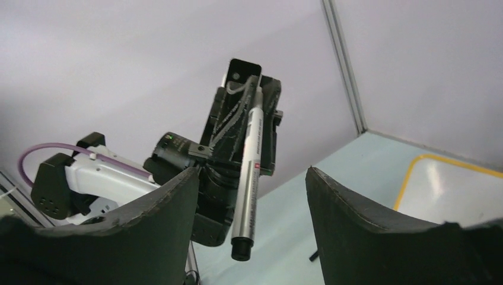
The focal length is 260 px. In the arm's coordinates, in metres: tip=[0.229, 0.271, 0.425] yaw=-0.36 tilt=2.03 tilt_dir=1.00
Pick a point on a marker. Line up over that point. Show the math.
Marker: at (243, 228)
Spot straight below the gripper: (252, 172)
Offset right in the picture ≈ -0.007 m
Offset up in the picture ≈ -0.037 m
Picture right, in the arm's axes = (cos(yaw), sin(yaw)) = (cos(-0.36), sin(-0.36)) = (0.936, -0.352)
Picture up, in the arm's axes = (-sin(yaw), cos(yaw)) = (0.352, 0.936)
Move = offset right × picture right + offset up × picture up = -0.007 × (0.936, -0.352) + (-0.037) × (0.352, 0.936) = (-0.020, -0.032) m
Goal = tip + move = (0.229, 0.271) + (-0.020, -0.032) = (0.209, 0.239) m
Length of the move = √((-0.020)² + (-0.032)²) = 0.038 m
Already lined up (within 0.02 m)? 0.038 ≥ 0.02, so no
